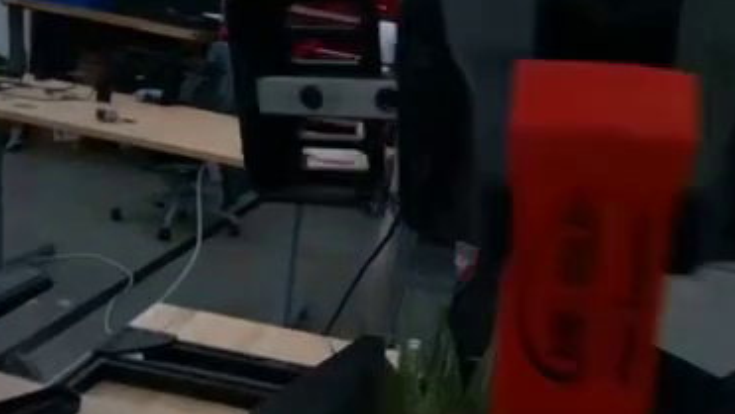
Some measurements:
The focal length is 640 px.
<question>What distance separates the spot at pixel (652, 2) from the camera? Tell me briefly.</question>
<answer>Close to 14.3 cm.</answer>
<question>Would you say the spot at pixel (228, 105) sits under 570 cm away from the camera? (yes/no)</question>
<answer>Yes</answer>
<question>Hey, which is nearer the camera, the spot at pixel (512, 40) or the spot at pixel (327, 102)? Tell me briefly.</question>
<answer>The spot at pixel (512, 40), it seems.</answer>
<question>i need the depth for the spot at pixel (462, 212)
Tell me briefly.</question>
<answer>Around 14.1 cm.</answer>
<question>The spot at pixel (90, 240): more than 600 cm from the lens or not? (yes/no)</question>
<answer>No</answer>
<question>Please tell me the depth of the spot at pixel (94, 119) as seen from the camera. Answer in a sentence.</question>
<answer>It's roughly 226.0 cm from the lens.</answer>
